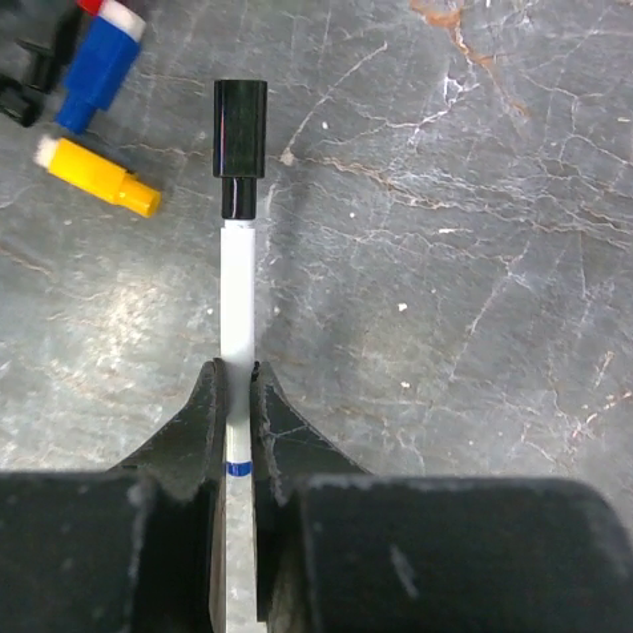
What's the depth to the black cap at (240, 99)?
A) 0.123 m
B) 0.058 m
A)

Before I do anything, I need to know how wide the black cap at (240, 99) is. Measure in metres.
0.012 m

